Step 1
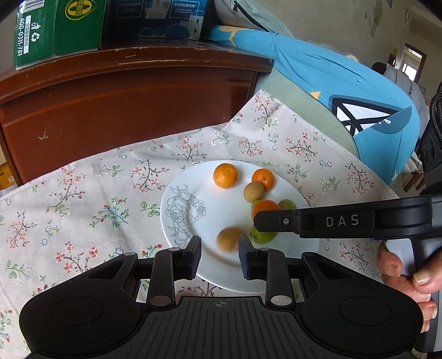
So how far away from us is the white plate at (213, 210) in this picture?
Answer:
about 0.256 meters
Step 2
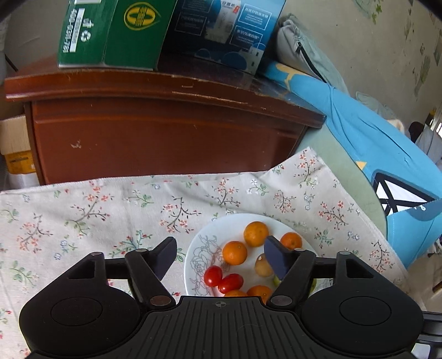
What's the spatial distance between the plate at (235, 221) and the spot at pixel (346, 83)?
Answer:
about 0.956 meters
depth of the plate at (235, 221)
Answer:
about 0.286 meters
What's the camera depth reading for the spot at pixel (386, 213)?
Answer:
about 0.240 meters
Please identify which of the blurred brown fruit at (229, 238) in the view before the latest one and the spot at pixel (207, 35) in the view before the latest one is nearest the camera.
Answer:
the blurred brown fruit at (229, 238) in the view before the latest one
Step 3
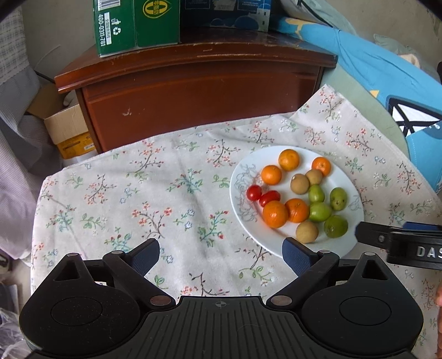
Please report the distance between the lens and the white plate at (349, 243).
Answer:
about 0.225 meters
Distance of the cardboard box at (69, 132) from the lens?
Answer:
about 0.358 meters
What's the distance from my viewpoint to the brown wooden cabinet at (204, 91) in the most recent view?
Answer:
about 0.305 meters
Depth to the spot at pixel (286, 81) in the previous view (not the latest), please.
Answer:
about 0.406 meters
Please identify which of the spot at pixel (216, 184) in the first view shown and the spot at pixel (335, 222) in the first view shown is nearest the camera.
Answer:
the spot at pixel (335, 222) in the first view shown
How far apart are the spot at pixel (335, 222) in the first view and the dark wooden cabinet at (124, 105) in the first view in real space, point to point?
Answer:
about 0.282 meters
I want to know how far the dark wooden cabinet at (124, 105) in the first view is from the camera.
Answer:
about 0.248 meters
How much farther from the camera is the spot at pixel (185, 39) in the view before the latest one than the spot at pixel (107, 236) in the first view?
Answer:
0.173 meters
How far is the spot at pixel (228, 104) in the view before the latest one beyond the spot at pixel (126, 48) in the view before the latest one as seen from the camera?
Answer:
about 0.092 meters
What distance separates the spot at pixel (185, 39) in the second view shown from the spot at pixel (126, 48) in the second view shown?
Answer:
about 0.302 meters
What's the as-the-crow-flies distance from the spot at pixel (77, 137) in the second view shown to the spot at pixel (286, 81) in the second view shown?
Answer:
about 0.425 meters
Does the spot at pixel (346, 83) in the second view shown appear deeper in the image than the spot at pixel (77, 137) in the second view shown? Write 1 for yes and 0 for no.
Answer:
1
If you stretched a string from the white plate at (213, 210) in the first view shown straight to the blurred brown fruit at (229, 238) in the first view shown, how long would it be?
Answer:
about 0.048 meters
